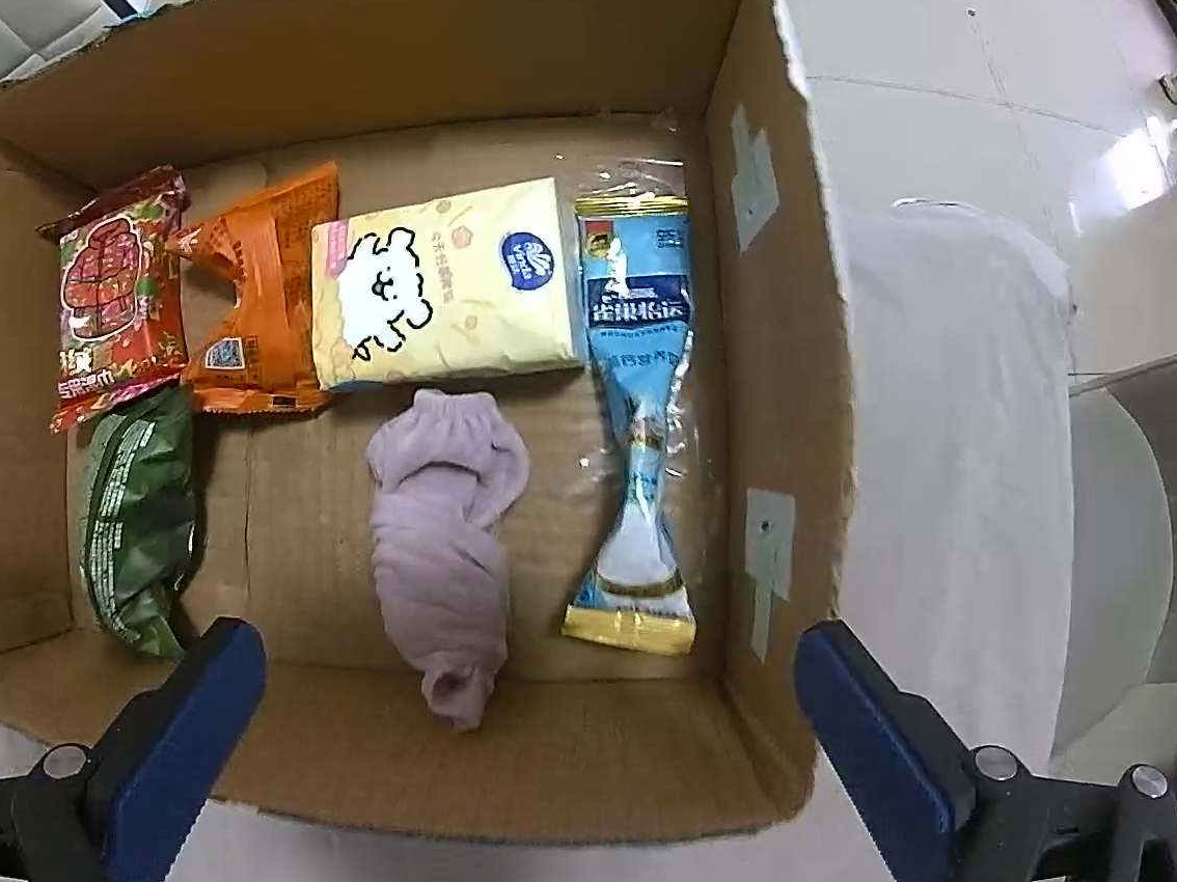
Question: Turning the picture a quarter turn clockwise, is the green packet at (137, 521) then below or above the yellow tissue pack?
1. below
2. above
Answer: 2. above

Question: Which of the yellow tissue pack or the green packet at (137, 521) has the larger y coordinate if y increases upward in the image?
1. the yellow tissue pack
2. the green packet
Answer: 1. the yellow tissue pack

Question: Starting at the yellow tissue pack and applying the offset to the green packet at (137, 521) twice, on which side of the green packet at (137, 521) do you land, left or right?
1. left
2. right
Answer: 1. left

